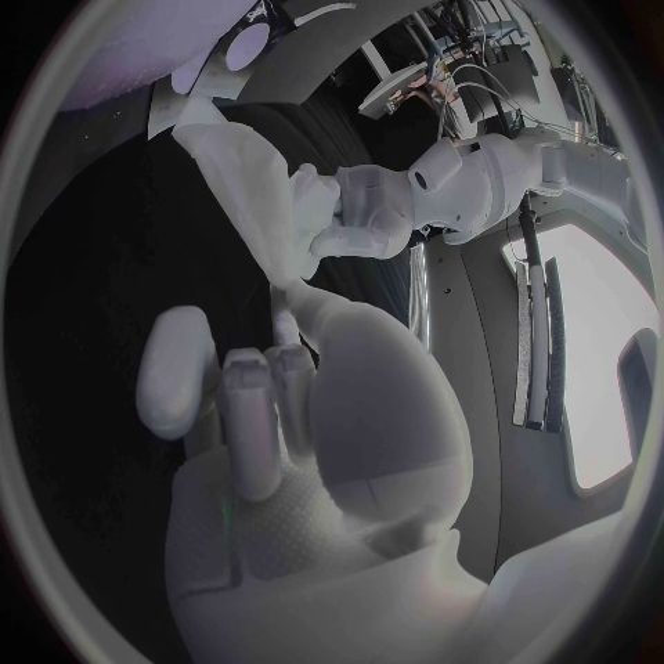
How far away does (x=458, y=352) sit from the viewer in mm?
1506

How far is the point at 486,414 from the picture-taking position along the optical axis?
1084 millimetres

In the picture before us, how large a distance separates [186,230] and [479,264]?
8.561 feet

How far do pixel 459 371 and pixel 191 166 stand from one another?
6.620 ft

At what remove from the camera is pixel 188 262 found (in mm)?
433

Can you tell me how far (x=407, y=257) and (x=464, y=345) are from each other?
129.4cm

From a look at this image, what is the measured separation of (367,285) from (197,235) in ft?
3.286

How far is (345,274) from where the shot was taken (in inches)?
39.94

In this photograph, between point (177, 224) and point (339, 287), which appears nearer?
point (177, 224)

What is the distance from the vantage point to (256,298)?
597 mm

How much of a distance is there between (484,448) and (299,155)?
194.6 centimetres

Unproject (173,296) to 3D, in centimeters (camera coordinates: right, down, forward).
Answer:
(-40.7, -7.5, 39.4)

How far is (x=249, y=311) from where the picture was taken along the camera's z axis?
56.9 centimetres

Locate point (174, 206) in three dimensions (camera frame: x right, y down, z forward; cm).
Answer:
(-45.7, -30.0, 40.2)

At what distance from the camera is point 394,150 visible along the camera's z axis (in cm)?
186.6

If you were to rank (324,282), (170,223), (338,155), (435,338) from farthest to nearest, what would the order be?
(435,338), (338,155), (324,282), (170,223)

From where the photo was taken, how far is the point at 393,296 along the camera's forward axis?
1609mm

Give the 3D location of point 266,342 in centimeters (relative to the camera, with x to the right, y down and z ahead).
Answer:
(-20.1, 2.6, 59.4)

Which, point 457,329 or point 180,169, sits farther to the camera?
point 457,329

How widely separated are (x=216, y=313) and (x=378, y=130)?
2501mm

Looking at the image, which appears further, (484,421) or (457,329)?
(457,329)

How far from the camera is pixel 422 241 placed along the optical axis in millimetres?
2688

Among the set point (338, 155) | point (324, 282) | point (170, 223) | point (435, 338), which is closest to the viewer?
point (170, 223)
